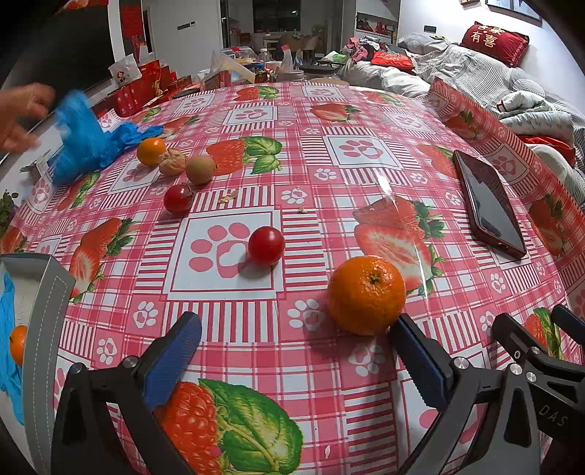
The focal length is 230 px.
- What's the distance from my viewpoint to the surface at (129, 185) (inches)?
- 7.7 in.
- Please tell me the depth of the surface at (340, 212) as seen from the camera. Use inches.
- 6.5 in.
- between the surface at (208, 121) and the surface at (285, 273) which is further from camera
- The surface at (208, 121).
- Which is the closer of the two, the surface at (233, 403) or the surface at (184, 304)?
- The surface at (233, 403).
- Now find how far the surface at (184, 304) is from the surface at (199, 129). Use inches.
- 10.3 in.
